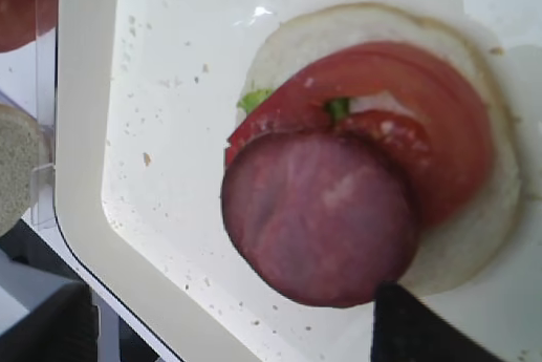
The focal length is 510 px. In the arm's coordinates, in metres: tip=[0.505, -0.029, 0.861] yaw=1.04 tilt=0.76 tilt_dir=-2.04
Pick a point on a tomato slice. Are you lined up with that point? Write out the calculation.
Tomato slice: at (420, 115)
Going straight down, the gripper lands at: (328, 258)
Error right in the image ≈ 0.013 m
Error up in the image ≈ 0.041 m
Image right, in the arm's axes = (cos(yaw), sin(yaw)) = (cos(1.04), sin(1.04)) = (0.506, 0.862)
Image up, in the arm's axes = (-sin(yaw), cos(yaw)) = (-0.862, 0.506)
Move = error right · image right + error up · image up = 0.013 · (0.506, 0.862) + 0.041 · (-0.862, 0.506) = (-0.029, 0.032) m
Target = tip + move = (0.505, -0.029) + (-0.029, 0.032) = (0.476, 0.003) m
Distance to move = √((-0.029)² + 0.032²) = 0.043 m
Lined up (within 0.02 m)? 0.043 ≥ 0.02, so no
